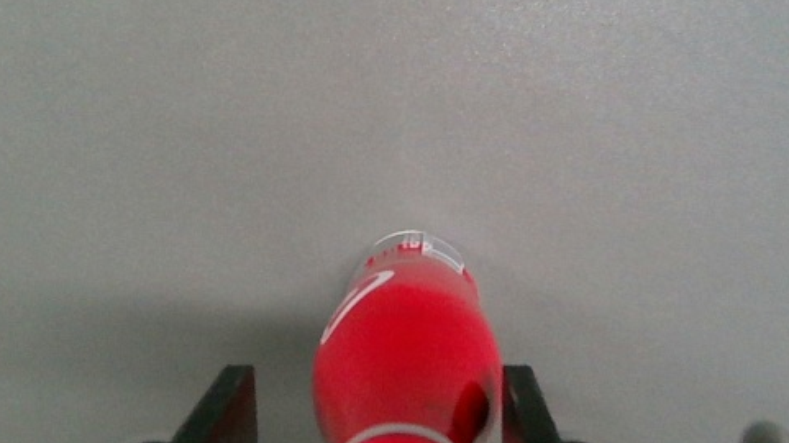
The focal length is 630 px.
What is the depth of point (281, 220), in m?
0.272
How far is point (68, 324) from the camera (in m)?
0.273
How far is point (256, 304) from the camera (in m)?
0.273
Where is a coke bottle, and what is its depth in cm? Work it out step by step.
Location: (407, 361)
Edge pixels: (314, 398), (498, 402)
Size in the image = √((498 − 314)² + (402 − 398)²) = 184 px
Actual size ≈ 4.0 cm
Distance from the camera = focal length × actual size / size in the image = 630 × 4.0 / 184 = 13.7 cm
